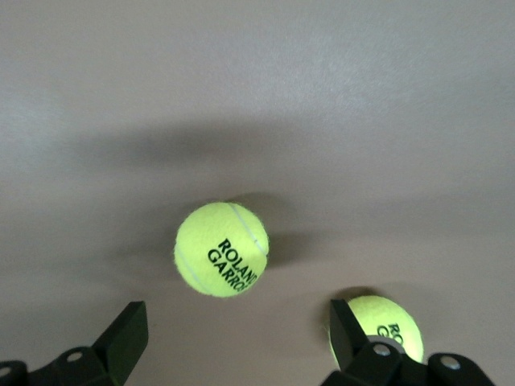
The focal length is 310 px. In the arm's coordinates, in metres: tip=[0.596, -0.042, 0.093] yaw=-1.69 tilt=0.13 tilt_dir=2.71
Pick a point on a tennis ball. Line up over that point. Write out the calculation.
Tennis ball: pixel (220, 251)
Spot straight below the gripper: (245, 266)
Gap right in the image ≈ -0.017 m
Gap up in the image ≈ 0.012 m
Image right, in the arm's axes = (cos(yaw), sin(yaw)) = (cos(-1.69), sin(-1.69)) = (-0.119, -0.993)
Image up, in the arm's axes = (-sin(yaw), cos(yaw)) = (0.993, -0.119)
Move = gap right × image right + gap up × image up = -0.017 × (-0.119, -0.993) + 0.012 × (0.993, -0.119) = (0.014, 0.015) m
New position = tip + move = (0.596, -0.042) + (0.014, 0.015) = (0.610, -0.027) m
Distance to move = √(0.014² + 0.015²) = 0.021 m
Lined up before moving (within 0.02 m)? 0.021 ≥ 0.02, so no
